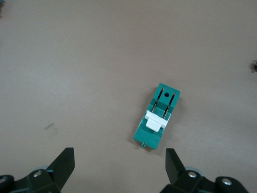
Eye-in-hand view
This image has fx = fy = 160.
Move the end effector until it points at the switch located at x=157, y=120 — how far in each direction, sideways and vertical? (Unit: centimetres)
That's 5.6 cm to the right and 1.6 cm up.
